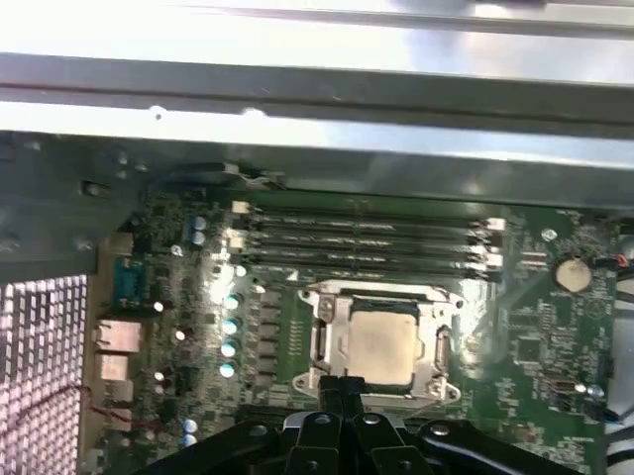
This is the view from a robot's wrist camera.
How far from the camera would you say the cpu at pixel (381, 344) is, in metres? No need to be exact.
0.24
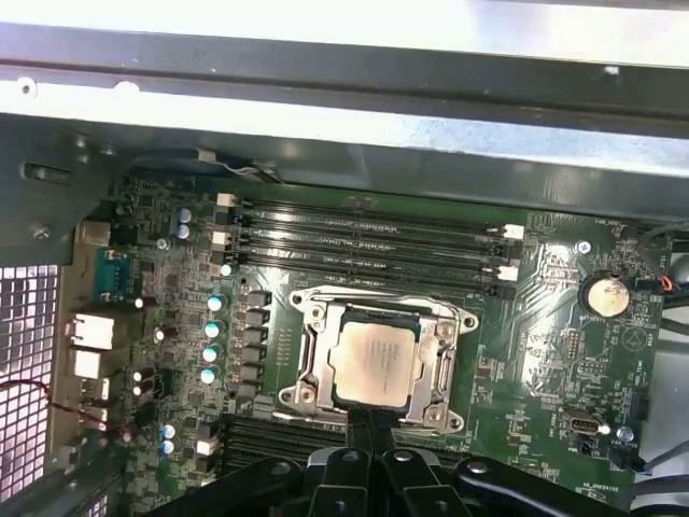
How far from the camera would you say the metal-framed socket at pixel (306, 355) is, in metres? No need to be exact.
0.24
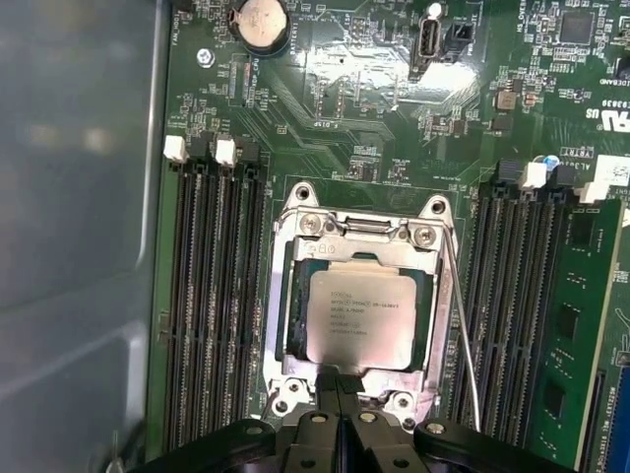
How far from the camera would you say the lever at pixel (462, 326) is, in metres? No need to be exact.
0.16
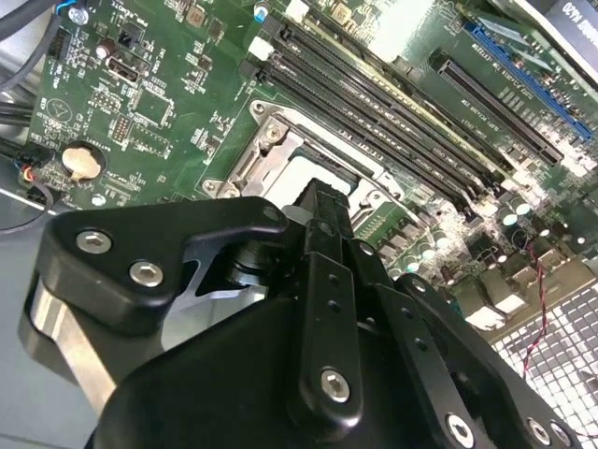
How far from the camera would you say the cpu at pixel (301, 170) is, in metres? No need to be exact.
0.20
